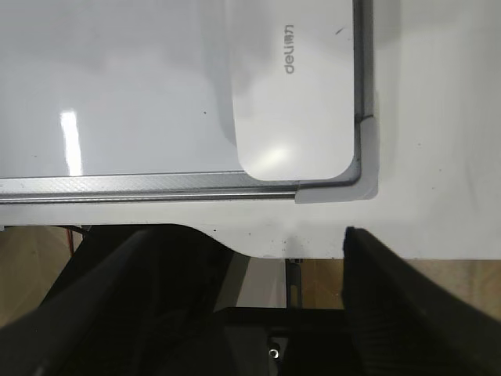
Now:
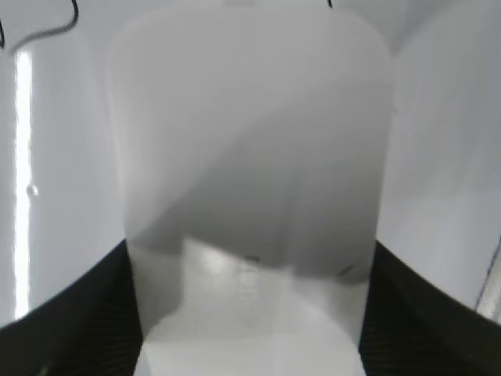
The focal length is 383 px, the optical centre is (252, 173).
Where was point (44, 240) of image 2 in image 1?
out of view
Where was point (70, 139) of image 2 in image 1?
out of view
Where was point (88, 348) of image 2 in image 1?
on the gripper
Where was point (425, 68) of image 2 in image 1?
out of view
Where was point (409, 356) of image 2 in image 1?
on the gripper
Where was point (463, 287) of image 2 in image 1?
out of view
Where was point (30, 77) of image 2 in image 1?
out of view
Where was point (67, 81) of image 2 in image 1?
out of view
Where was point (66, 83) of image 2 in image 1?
out of view
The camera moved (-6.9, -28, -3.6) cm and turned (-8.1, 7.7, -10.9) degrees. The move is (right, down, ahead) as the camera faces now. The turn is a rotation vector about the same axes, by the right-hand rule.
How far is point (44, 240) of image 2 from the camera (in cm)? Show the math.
Same point in image 1: out of view, so can't triangulate
Estimated depth ≈ 21.6 cm
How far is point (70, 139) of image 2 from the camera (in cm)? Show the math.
Same point in image 1: out of view, so can't triangulate
Estimated depth ≈ 19.8 cm
